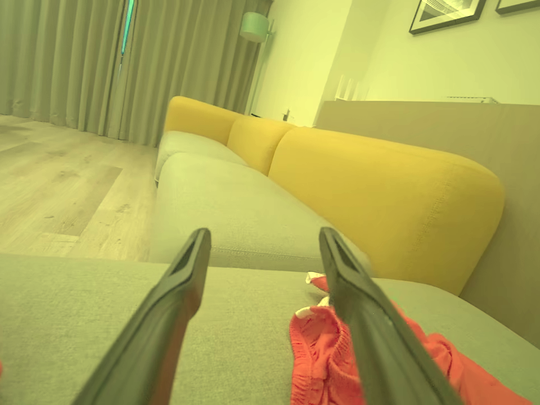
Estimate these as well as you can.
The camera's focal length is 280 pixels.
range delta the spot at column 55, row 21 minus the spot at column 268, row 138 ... 3.0 feet
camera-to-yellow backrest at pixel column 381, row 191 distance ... 2.8 feet
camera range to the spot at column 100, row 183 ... 5.4 feet
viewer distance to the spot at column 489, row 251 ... 2.7 feet
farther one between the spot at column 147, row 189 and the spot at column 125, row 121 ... The spot at column 125, row 121
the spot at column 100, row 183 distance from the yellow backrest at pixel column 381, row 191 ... 5.2 feet
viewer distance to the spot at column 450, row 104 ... 3.5 feet
